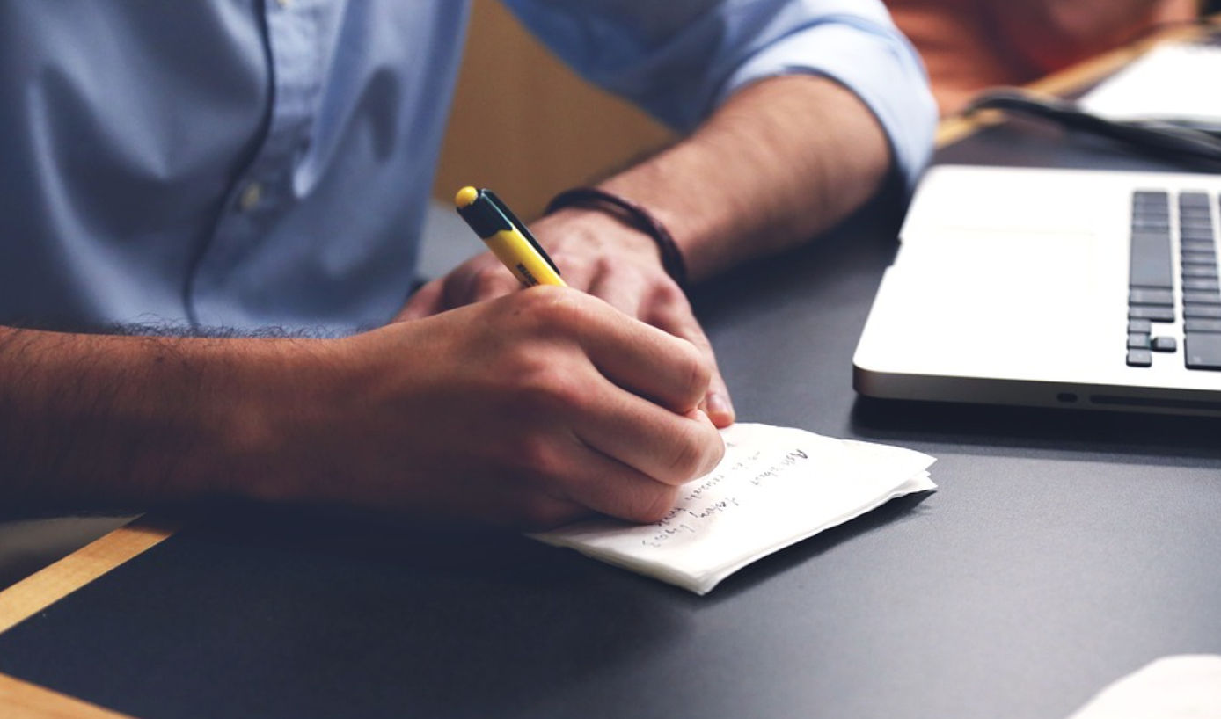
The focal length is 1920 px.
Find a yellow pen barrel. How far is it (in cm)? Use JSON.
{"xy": [522, 259], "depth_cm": 71.2}
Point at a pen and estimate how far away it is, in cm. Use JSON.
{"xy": [507, 237], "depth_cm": 70.6}
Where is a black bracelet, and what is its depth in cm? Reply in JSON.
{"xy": [629, 220], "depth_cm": 90.9}
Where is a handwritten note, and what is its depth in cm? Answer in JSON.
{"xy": [755, 503], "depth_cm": 68.6}
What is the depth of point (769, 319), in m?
0.876
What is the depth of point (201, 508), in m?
0.703
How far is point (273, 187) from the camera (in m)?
1.024
